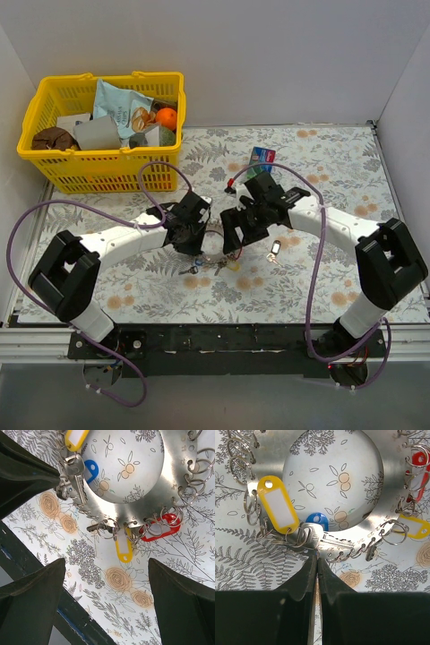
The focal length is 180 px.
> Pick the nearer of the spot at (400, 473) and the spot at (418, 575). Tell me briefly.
Should be the spot at (400, 473).
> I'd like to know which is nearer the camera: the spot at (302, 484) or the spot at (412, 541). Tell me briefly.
Should be the spot at (302, 484).
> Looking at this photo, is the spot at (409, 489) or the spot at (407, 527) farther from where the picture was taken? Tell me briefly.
The spot at (407, 527) is the farther one.
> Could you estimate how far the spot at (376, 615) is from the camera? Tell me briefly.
The camera is 0.031 m from the spot at (376, 615).
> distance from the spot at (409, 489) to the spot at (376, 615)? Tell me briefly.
0.155 m
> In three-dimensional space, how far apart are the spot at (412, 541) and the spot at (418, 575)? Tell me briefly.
Somewhere around 0.056 m.
